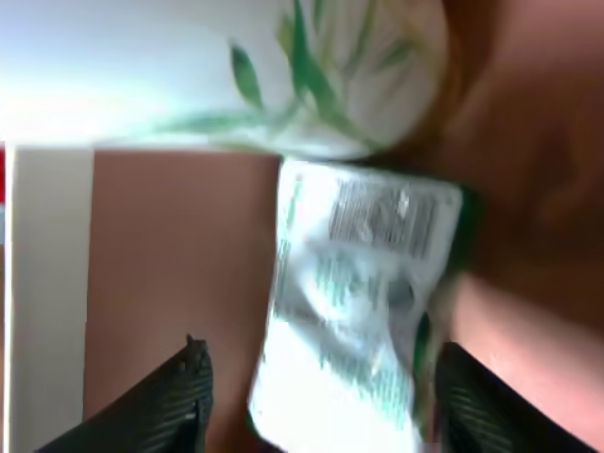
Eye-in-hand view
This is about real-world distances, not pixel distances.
Operator: distance point (498, 137) and point (498, 179)
Robot: 0.4 inches.
Operator: The white packet located at (354, 290) is how far from the camera?
Robot: 4.4 inches.
Operator: Between point (571, 136) and point (127, 404), what's the distance?
Robot: 4.5 inches.
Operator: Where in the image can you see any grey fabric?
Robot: I'd need a view that shows the grey fabric, and this one doesn't.
